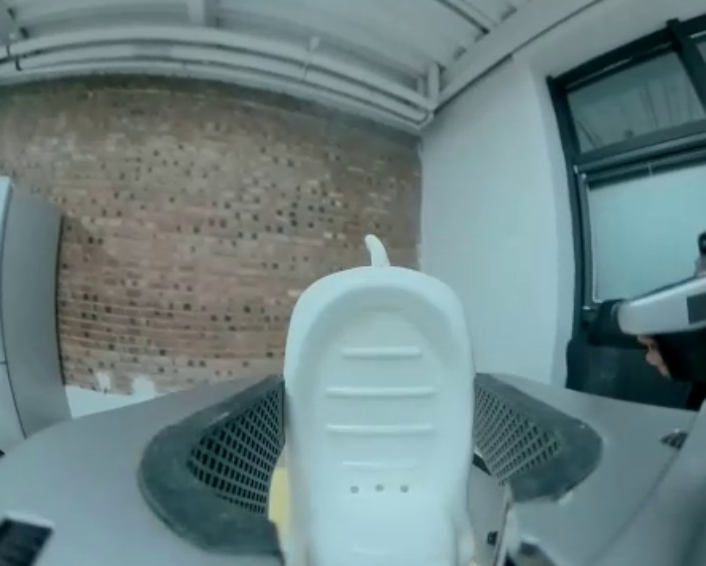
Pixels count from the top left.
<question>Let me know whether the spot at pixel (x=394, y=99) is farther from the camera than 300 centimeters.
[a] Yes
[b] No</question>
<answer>[b] No</answer>
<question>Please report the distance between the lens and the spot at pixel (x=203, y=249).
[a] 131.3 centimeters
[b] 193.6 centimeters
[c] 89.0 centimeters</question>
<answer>[a] 131.3 centimeters</answer>
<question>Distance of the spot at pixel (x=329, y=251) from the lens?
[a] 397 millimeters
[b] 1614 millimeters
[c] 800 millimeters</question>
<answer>[b] 1614 millimeters</answer>
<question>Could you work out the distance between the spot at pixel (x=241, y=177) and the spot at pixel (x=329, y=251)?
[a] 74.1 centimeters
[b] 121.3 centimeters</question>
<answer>[a] 74.1 centimeters</answer>
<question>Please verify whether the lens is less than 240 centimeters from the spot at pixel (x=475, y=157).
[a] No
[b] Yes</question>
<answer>[b] Yes</answer>
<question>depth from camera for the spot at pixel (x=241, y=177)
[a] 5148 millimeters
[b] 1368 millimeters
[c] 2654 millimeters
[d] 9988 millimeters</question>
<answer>[b] 1368 millimeters</answer>
